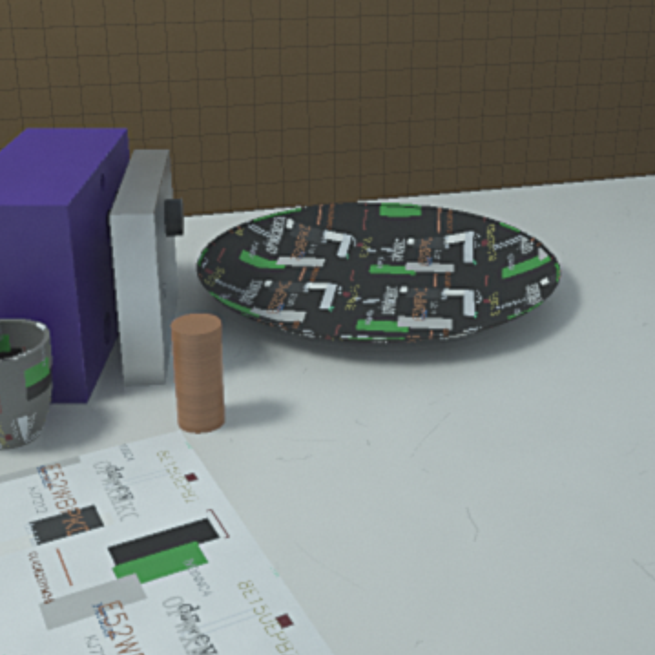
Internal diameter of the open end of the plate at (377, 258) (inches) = 9.3
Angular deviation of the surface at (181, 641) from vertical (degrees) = 90
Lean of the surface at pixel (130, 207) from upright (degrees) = 89
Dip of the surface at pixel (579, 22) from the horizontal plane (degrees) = 90
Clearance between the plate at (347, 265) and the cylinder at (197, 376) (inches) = 2.6
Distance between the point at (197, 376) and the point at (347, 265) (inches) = 9.1
